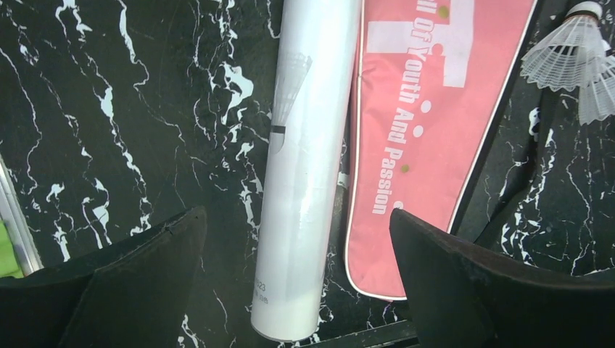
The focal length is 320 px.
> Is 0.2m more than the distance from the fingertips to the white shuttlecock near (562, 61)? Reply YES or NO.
NO
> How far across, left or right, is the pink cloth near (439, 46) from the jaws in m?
right: 0.130
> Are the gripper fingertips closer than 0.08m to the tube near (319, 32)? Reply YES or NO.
NO
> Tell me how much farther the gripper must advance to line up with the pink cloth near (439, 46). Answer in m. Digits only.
0.201
